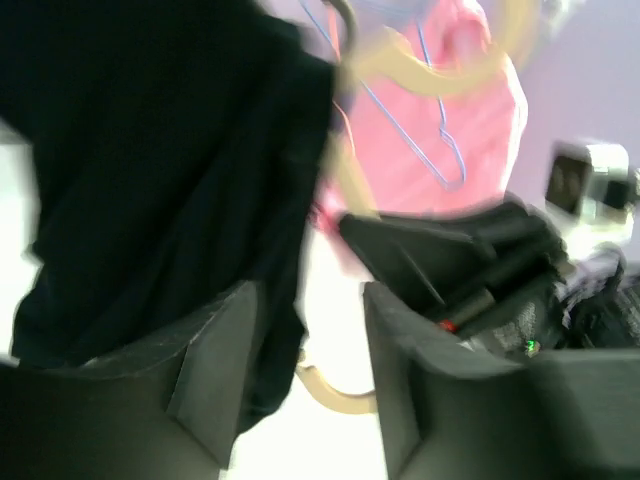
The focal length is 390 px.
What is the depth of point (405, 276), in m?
0.244
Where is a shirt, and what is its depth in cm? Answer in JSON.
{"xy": [150, 150], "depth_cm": 18.8}
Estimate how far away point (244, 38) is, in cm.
18.4
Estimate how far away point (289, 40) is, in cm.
19.1
